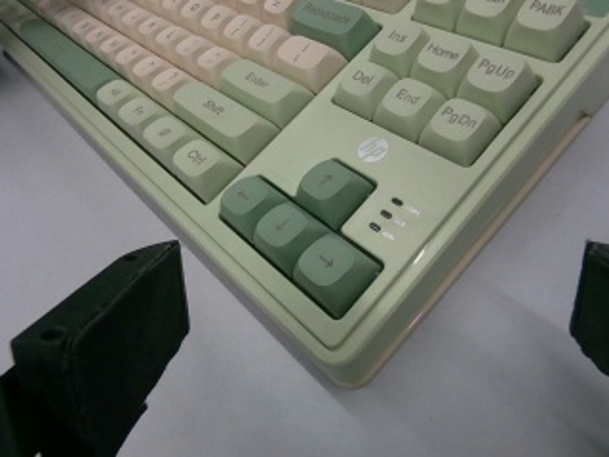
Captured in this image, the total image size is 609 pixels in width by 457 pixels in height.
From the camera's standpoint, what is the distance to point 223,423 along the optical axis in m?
0.12

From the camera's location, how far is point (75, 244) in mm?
186

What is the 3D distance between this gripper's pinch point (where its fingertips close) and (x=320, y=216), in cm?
2.0

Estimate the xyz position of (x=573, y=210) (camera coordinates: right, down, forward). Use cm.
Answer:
(8.6, -0.6, 12.4)

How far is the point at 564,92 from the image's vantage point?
0.381 feet

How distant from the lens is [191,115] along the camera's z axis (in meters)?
0.16

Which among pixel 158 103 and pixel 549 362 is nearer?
pixel 549 362

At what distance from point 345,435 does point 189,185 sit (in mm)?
95

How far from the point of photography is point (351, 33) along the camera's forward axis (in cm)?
15.1

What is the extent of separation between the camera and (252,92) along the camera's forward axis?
0.509 ft

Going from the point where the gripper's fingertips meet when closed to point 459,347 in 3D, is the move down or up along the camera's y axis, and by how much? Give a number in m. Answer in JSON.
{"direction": "down", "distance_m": 0.027}

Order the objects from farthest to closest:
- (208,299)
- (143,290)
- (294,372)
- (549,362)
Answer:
(208,299)
(294,372)
(549,362)
(143,290)

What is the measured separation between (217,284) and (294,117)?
0.217ft

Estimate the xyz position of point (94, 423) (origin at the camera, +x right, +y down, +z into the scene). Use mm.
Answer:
(-31, 29, 64)

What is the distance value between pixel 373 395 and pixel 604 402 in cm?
5.8

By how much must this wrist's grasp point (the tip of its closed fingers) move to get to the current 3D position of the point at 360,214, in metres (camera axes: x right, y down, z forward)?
(-0.002, -0.011, 0.008)

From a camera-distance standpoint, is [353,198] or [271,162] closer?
[353,198]

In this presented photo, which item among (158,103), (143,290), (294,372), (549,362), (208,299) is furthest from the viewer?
(158,103)

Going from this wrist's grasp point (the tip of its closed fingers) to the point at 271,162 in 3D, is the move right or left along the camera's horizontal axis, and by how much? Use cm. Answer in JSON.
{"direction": "left", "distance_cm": 3.0}

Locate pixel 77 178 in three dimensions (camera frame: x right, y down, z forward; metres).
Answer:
(-0.111, -0.025, 0.212)

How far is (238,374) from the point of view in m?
0.13

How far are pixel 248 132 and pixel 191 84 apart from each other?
0.04 m

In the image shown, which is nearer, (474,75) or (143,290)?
(143,290)

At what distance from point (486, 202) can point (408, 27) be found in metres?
0.07

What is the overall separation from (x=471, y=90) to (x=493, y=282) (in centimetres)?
5.8

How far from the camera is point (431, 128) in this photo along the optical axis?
12.0cm

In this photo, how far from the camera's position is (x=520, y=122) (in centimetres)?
11.5
